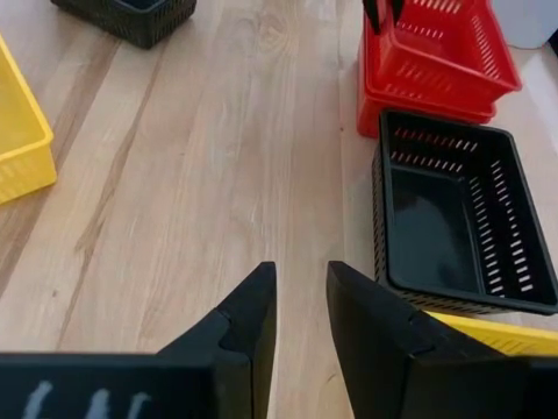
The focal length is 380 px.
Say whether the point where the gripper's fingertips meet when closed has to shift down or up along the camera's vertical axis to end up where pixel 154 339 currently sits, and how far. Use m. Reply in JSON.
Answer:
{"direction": "down", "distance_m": 0.064}

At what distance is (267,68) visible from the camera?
397 mm

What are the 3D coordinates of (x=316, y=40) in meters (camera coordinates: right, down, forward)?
(0.043, -0.196, 0.438)

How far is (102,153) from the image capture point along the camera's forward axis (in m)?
0.306

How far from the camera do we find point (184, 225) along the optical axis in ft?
0.931

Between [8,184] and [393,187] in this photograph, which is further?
[393,187]

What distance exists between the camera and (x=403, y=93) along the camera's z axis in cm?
30.8

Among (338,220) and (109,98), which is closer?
(338,220)

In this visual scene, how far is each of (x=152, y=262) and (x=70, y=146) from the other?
129 mm

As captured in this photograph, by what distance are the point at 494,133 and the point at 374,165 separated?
99 millimetres

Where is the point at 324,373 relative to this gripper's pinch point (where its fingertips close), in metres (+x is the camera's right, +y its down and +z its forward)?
(0.024, 0.087, 0.135)

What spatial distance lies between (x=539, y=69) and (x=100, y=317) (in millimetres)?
560

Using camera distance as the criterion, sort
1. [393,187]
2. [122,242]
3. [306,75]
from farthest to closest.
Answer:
1. [306,75]
2. [393,187]
3. [122,242]

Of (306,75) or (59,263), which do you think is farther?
(306,75)

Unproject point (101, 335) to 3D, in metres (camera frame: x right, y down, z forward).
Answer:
(-0.112, 0.080, 0.232)

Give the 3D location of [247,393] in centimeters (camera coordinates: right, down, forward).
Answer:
(-0.4, 2.4, 4.9)

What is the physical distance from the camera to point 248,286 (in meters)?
0.085

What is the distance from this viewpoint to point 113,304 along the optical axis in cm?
24.4

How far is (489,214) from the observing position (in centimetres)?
31.0

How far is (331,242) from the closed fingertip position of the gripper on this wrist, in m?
0.192

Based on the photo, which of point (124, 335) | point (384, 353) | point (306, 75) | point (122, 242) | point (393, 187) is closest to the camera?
point (384, 353)

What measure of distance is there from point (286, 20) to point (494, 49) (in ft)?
0.750

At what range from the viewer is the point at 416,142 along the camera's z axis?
1.081ft

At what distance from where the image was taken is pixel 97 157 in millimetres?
302

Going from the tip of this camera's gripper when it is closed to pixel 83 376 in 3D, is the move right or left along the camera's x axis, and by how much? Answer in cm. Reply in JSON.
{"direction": "left", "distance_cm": 2.4}

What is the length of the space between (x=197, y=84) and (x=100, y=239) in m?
0.182

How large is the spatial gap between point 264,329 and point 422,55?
27.1 cm
